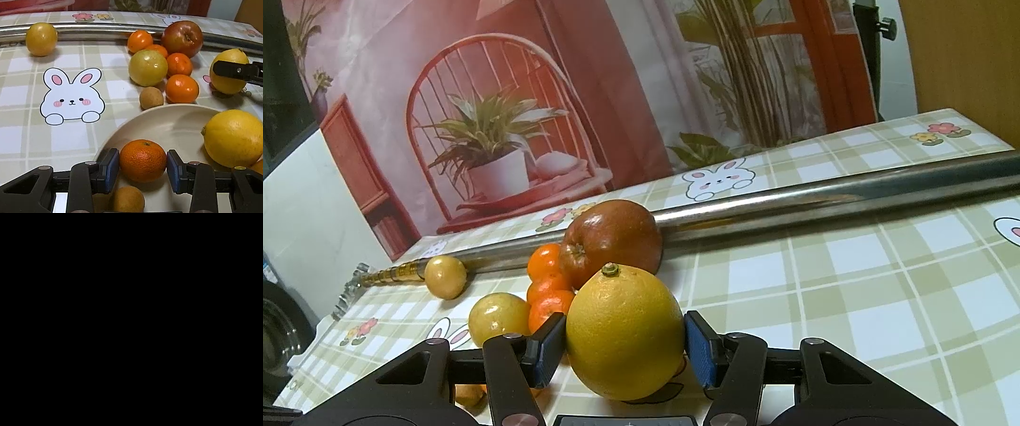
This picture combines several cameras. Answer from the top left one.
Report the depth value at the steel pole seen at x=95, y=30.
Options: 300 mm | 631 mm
300 mm
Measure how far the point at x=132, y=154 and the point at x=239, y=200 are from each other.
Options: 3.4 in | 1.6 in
3.4 in
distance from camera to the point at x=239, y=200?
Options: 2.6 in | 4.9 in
2.6 in
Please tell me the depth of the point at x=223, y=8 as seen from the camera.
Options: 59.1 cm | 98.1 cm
98.1 cm
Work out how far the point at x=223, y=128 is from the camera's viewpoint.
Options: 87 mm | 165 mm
165 mm
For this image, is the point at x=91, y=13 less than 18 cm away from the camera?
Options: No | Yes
No
